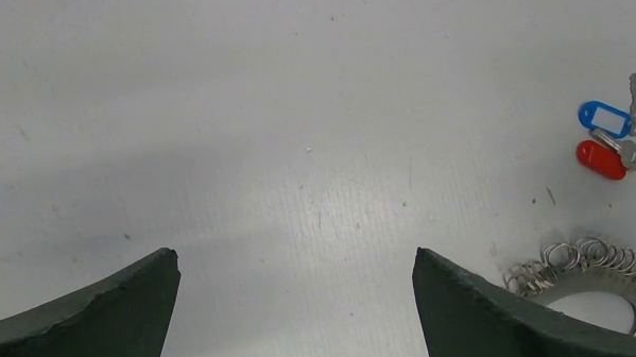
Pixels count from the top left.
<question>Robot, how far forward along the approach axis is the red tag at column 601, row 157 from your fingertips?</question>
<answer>roughly 16.7 cm</answer>
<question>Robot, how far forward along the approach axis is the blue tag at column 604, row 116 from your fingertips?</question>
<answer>roughly 19.3 cm</answer>
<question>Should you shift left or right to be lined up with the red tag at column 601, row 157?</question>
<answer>right</answer>
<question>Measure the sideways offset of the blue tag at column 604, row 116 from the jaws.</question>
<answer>25.0 cm right</answer>
